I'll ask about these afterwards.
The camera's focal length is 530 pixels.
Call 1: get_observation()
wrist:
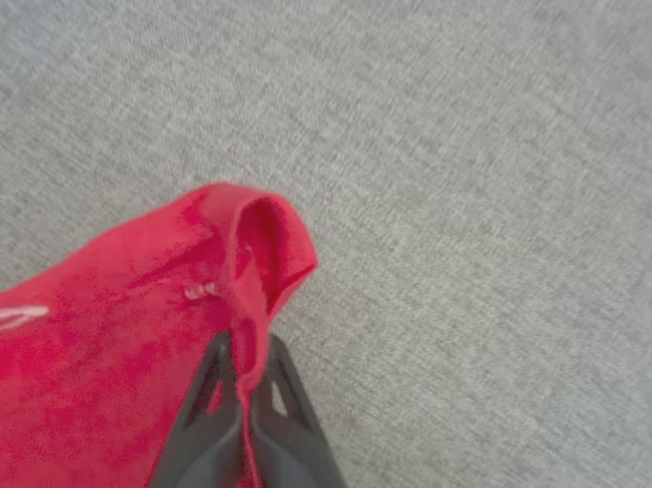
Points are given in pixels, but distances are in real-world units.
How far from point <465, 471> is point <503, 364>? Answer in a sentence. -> I'd say 2.9 centimetres.
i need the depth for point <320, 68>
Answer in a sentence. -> The camera is 14.7 centimetres from point <320, 68>.
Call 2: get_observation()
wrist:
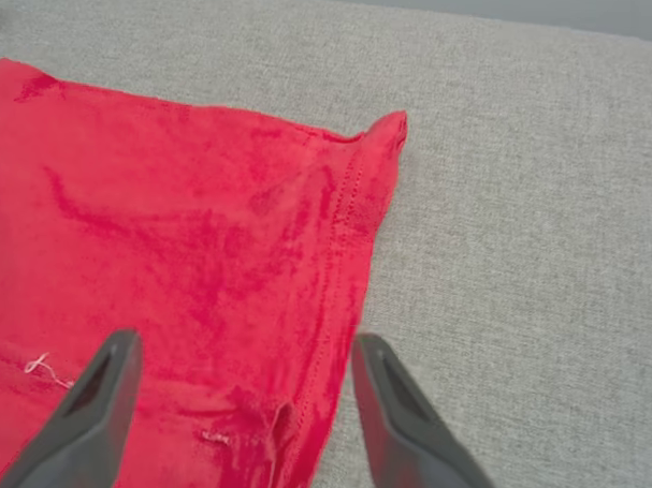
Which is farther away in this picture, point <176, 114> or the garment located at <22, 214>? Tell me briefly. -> Point <176, 114>.
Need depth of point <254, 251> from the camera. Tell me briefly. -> Depth: 21.9 centimetres.
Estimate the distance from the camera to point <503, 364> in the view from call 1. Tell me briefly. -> About 14.3 centimetres.
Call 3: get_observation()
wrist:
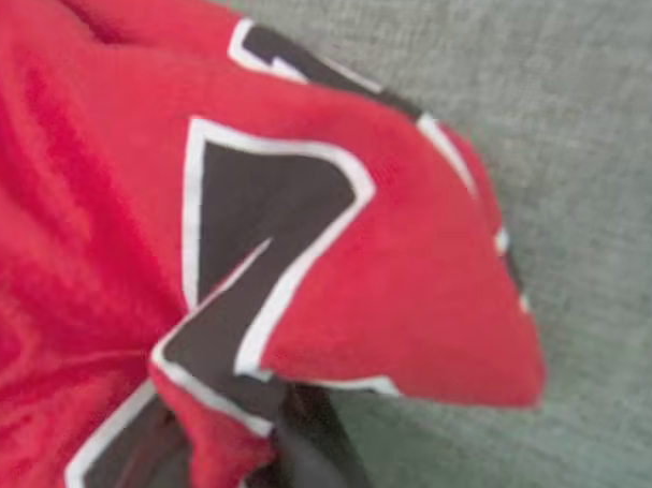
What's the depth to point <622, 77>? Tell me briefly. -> About 7.5 centimetres from the camera.
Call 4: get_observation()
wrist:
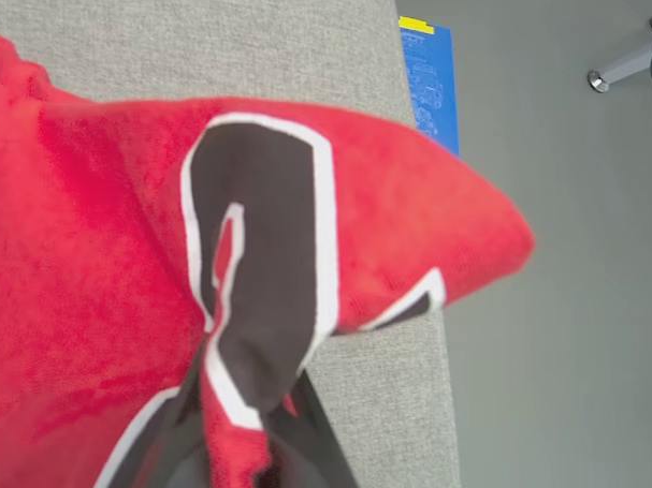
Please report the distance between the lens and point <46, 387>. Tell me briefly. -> Around 14.0 centimetres.
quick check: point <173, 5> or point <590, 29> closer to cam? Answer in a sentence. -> The nearer one is point <173, 5>.
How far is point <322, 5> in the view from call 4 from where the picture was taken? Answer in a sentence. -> It's 28.9 centimetres away.
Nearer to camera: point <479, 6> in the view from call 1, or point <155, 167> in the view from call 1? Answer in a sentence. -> The nearer one is point <155, 167> in the view from call 1.
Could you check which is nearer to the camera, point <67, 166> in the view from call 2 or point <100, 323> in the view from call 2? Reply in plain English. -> Point <100, 323> in the view from call 2, by the look of it.
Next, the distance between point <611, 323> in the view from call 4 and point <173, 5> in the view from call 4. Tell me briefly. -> approx 89.0 centimetres
